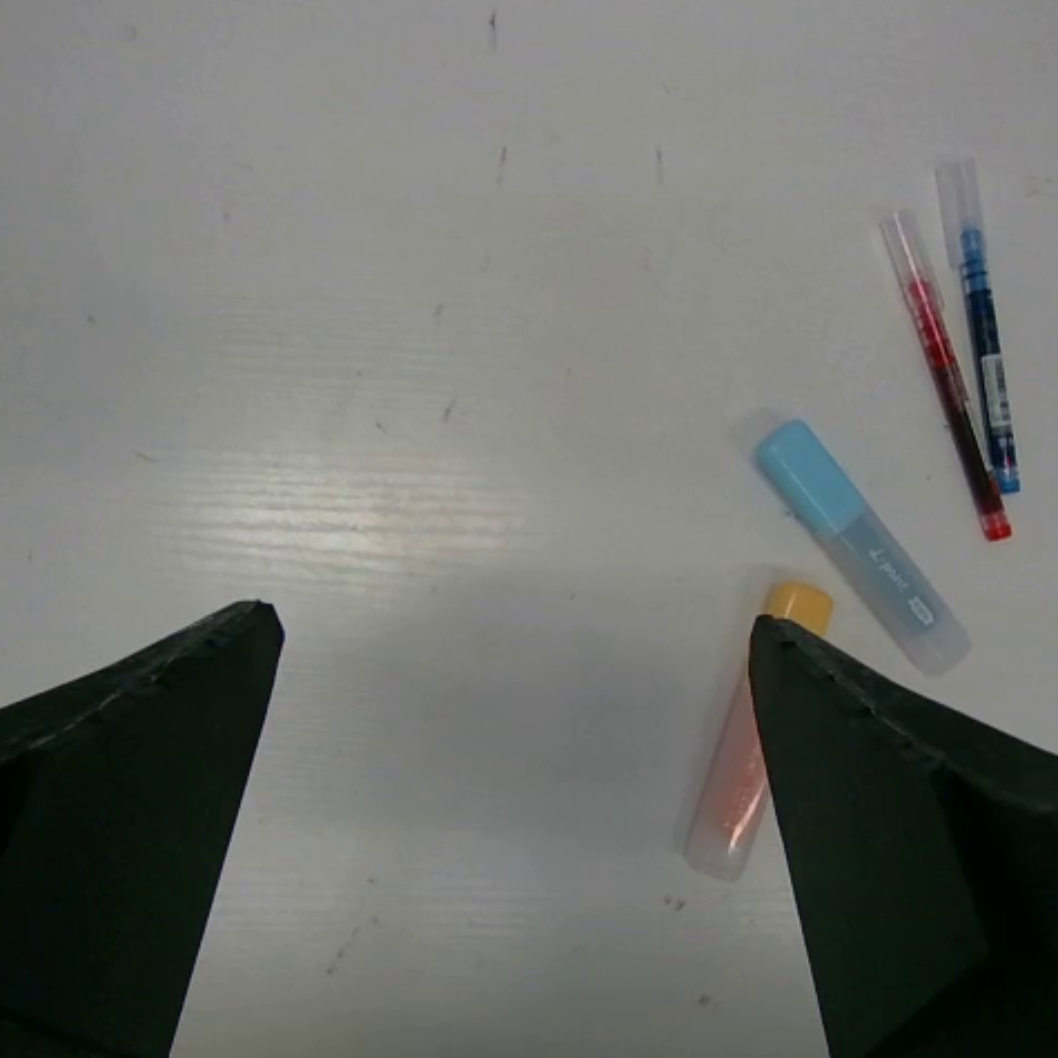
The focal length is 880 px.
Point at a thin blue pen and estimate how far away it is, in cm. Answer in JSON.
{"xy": [956, 177], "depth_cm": 36.8}
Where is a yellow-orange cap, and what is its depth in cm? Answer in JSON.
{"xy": [798, 602], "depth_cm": 33.8}
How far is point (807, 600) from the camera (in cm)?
33.8
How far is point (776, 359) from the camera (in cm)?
35.7
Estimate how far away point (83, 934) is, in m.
0.090
